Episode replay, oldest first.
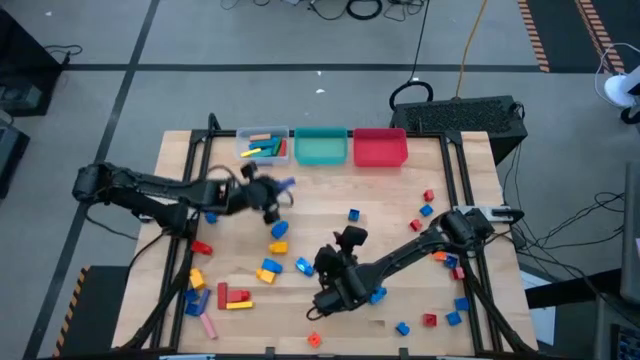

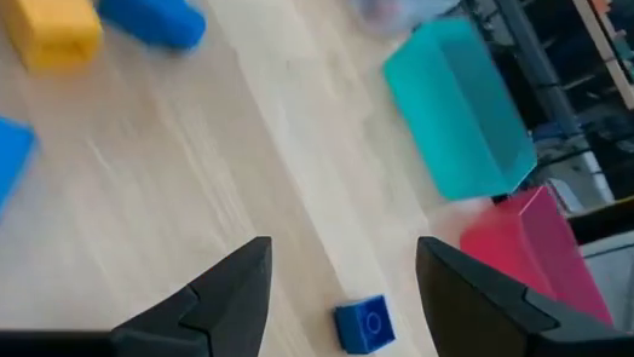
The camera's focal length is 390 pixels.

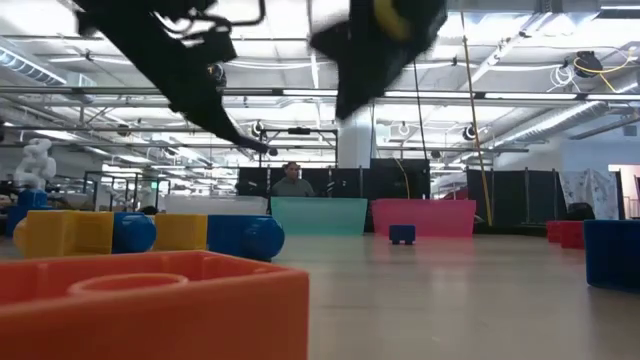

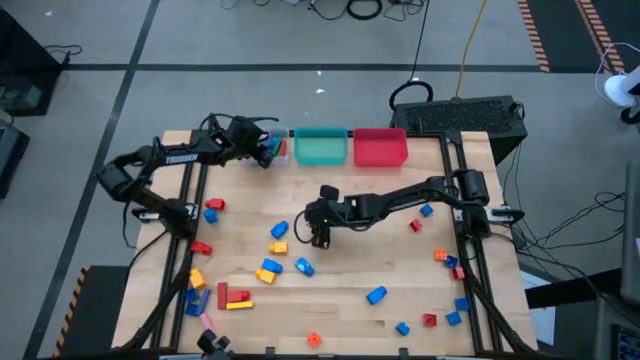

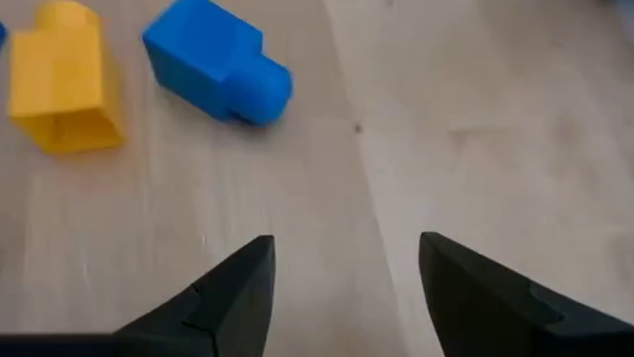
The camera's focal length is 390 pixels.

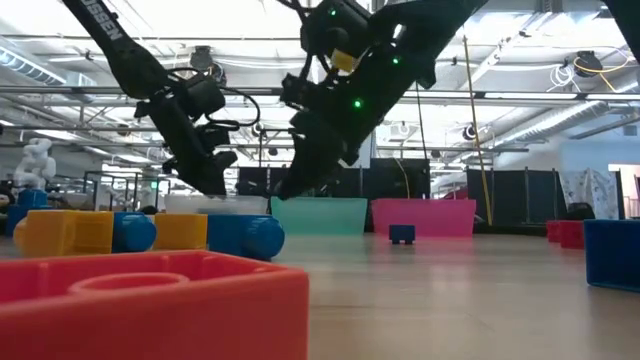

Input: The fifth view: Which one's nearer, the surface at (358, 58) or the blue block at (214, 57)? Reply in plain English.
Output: The blue block at (214, 57) is in front.
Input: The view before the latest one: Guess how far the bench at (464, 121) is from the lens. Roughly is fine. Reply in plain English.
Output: 20 cm, roughly.
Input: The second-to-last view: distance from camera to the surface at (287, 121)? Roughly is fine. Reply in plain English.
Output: I'd say 18 cm.
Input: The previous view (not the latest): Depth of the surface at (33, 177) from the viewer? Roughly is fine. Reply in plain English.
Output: Around 15 cm.
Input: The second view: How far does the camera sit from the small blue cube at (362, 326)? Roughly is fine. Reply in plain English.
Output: 25 cm from the camera.
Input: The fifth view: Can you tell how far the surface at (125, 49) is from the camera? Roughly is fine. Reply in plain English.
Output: 18 cm.
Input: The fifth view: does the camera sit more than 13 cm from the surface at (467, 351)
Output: no
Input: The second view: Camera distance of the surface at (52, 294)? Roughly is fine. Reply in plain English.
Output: The surface at (52, 294) sits about 17 cm away.
